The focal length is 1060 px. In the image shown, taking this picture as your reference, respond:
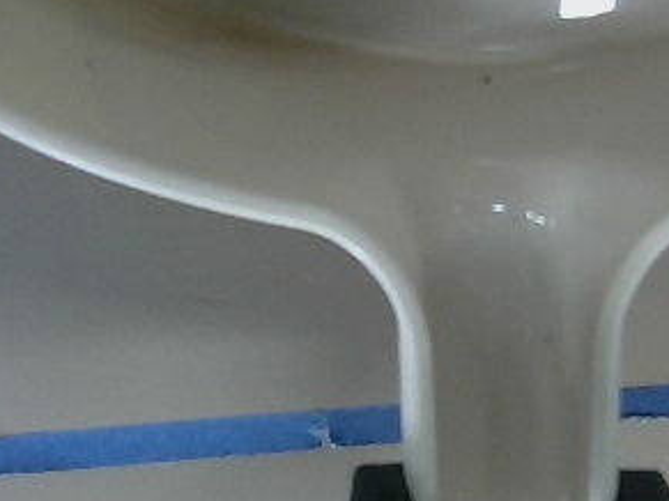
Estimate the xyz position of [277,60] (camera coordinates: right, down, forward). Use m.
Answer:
(-0.010, -0.032, 0.186)

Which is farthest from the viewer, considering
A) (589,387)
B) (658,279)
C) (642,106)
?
(658,279)

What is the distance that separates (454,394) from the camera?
151mm

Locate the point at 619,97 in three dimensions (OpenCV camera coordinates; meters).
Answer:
(0.046, -0.025, 0.172)

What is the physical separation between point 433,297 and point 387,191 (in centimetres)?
1.8

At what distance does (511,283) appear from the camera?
0.155 meters

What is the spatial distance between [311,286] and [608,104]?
0.074 meters

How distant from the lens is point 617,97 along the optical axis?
0.564 feet

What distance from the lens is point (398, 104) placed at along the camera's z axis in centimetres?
17.8

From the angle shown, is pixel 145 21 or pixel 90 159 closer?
pixel 90 159

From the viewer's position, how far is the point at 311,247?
8.44 inches

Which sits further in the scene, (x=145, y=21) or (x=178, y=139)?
(x=145, y=21)

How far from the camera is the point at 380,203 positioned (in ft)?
0.519

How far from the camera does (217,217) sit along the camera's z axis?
0.699ft

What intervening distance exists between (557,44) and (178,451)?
11.4 centimetres

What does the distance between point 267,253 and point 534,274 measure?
0.242 ft

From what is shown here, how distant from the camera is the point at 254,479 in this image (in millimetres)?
229

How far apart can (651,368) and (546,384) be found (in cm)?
8.0

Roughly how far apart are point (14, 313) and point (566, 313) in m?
0.119

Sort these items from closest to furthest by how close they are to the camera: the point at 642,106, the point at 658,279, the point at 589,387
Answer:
the point at 589,387 → the point at 642,106 → the point at 658,279

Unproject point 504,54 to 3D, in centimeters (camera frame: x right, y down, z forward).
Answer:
(3.0, -3.5, 18.8)

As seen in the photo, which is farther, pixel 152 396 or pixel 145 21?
pixel 152 396

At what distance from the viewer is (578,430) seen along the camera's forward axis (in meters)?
0.147
